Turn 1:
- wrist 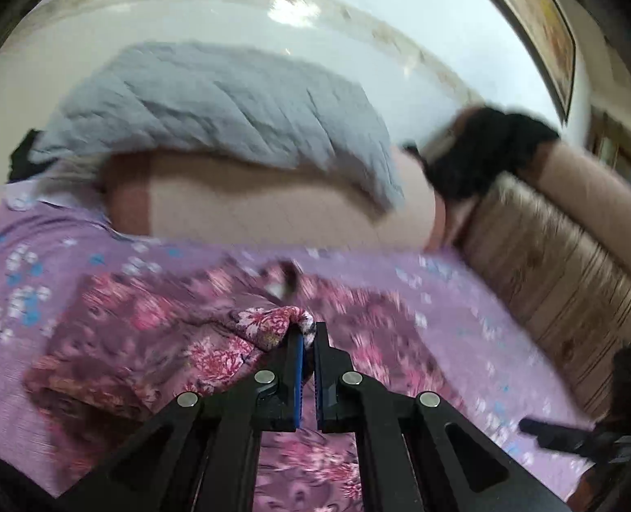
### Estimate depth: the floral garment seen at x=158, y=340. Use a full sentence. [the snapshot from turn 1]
The floral garment seen at x=158, y=340 lies at roughly 20.4 cm from the camera.

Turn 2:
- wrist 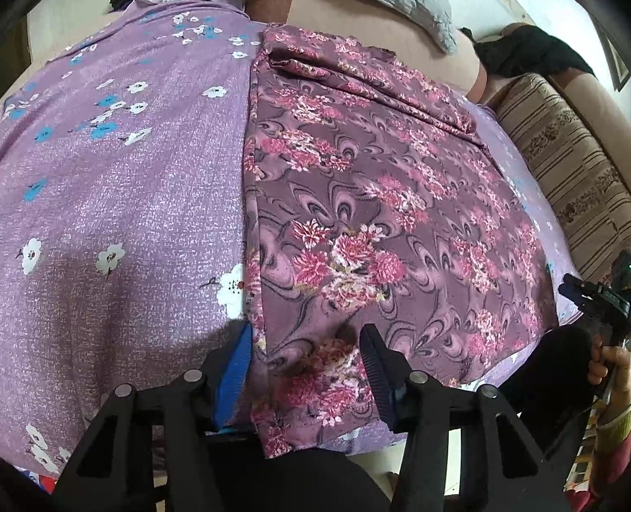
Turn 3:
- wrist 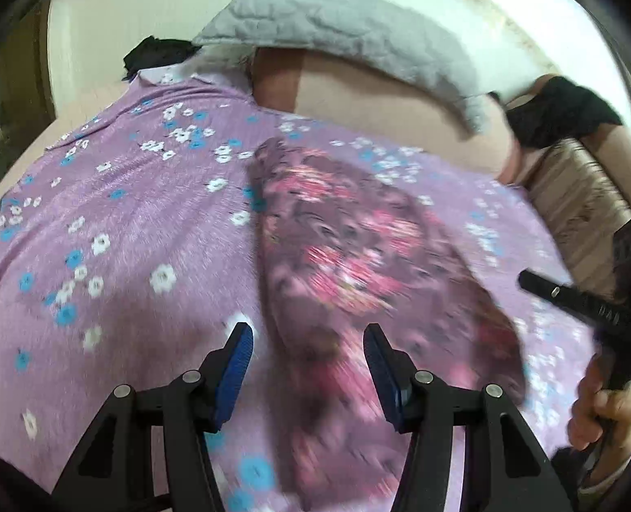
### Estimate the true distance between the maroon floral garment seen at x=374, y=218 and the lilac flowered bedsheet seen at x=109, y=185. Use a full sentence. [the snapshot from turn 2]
A straight line from the maroon floral garment seen at x=374, y=218 to the lilac flowered bedsheet seen at x=109, y=185 would be 18.5 cm long.

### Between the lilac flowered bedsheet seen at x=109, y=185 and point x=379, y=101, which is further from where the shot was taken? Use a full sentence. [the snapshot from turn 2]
When point x=379, y=101 and the lilac flowered bedsheet seen at x=109, y=185 are compared by camera distance, the farther is point x=379, y=101.

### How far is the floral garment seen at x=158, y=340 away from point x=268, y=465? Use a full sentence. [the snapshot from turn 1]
The 3D distance between the floral garment seen at x=158, y=340 and point x=268, y=465 comes to 15.6 cm.

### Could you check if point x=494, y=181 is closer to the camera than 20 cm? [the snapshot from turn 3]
no

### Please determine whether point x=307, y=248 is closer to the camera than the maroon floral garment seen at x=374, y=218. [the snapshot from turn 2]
yes

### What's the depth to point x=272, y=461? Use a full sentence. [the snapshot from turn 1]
The camera depth at point x=272, y=461 is 13.6 cm.

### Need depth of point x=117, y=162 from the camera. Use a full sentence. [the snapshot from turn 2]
In camera coordinates, point x=117, y=162 has a depth of 12.7 cm.

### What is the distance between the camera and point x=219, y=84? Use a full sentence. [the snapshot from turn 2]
From where the picture was taken, point x=219, y=84 is about 19.9 cm away.

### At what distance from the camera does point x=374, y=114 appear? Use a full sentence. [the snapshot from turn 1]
From the lens, point x=374, y=114 is about 40.9 cm away.

